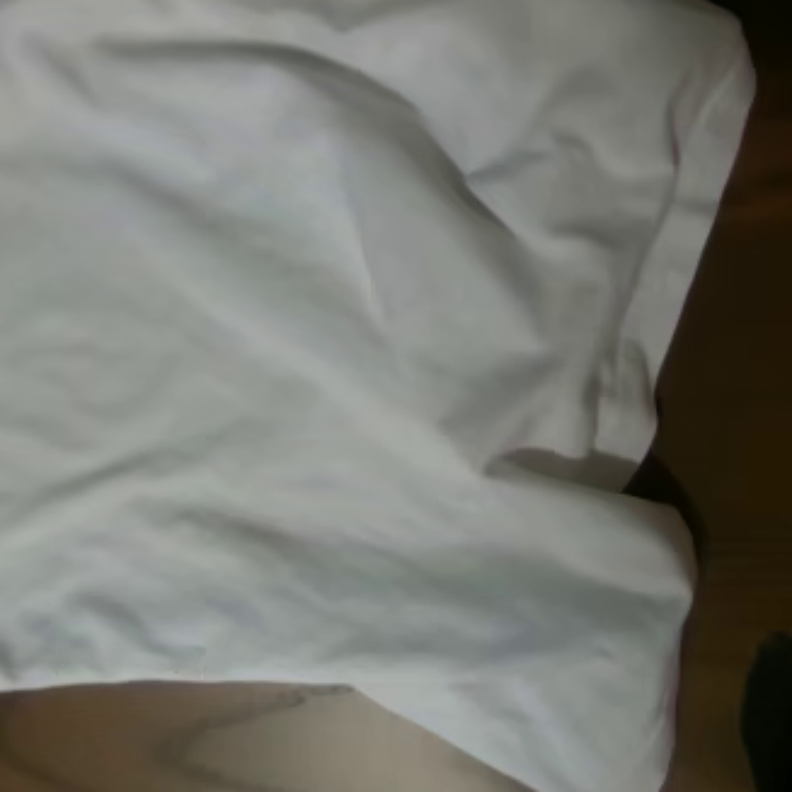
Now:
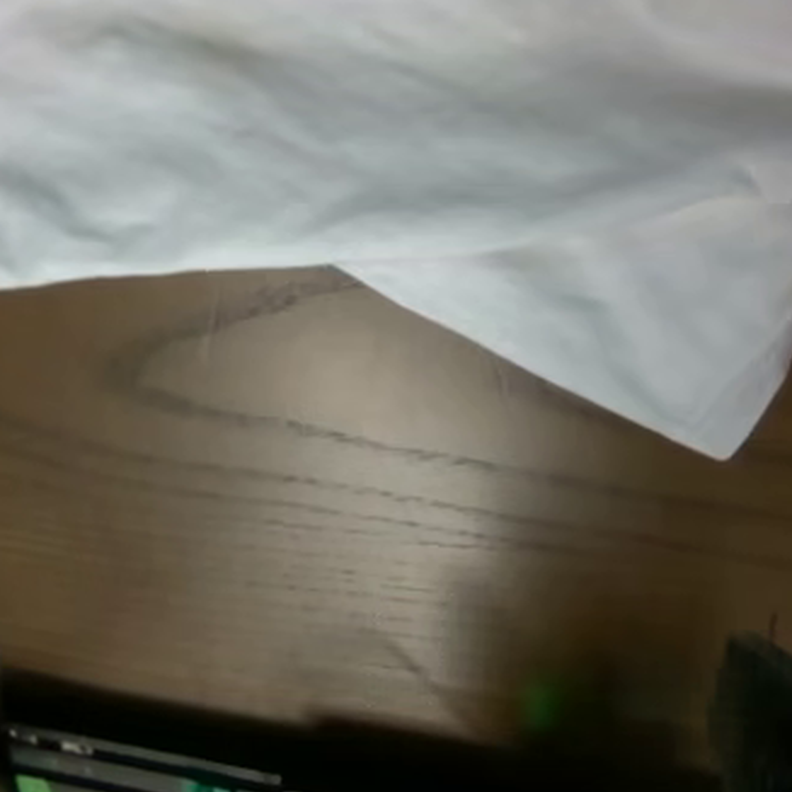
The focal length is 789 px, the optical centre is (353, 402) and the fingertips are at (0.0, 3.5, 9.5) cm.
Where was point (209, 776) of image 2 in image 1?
out of view
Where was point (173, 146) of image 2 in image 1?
[223, 595]
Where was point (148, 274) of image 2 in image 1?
[200, 681]
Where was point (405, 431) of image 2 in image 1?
out of view
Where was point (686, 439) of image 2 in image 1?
out of view
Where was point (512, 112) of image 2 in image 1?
[455, 589]
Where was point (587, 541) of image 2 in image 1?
out of view
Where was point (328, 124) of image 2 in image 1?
[332, 588]
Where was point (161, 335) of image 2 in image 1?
[203, 724]
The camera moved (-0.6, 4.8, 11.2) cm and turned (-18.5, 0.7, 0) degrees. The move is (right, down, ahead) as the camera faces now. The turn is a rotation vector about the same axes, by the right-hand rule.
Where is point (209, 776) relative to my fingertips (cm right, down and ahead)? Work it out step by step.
Match in image 1: out of view, so can't triangulate
Estimated depth ≈ 32.3 cm
Right of the camera = (x - centre x) × depth / focal length = (209 - 353) × 32.3 / 789 = -5.9 cm
Down from the camera = (y - centre y) × depth / focal length = (776 - 402) × 32.3 / 789 = 15.3 cm
From the fingertips = (right, down, depth) - fingertips = (-5.9, 15.3, 32.3) - (0.0, 3.5, 9.5) = (-5.9, 11.8, 22.8) cm
If I closed now, would that point be between the fingertips? no
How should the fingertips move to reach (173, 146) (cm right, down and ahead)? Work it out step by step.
Match in image 1: (223, 595)
Lens distortion: small
With the camera's turn undone = (223, 595) rotated by (18.5, -0.7, 0) degrees = (216, 336)
Disparity in y = 336 - 146 = 190 px
Pixels from centre = 336 - 402 = -66 px
Depth = (focal length × move down - pixels from centre × move ahead) / disparity = (789 × 4.8 - (-66) × 11.2) / 190 = (3787.2 - (-739.2)) / 190 = 4526.4 / 190 = 23.8 cm
Right of the camera = (x - centre x) × depth / focal length = (173 - 353) × 23.8 / 789 = -5.4 cm
Down from the camera = (y - centre y) × depth / focal length = (146 - 402) × 23.8 / 789 = -7.7 cm
From the fingertips = (right, down, depth) - fingertips = (-5.4, -7.7, 23.8) - (0.0, 3.5, 9.5) = (-5.4, -11.2, 14.3) cm
If I closed now, would that point be between the fingertips? no
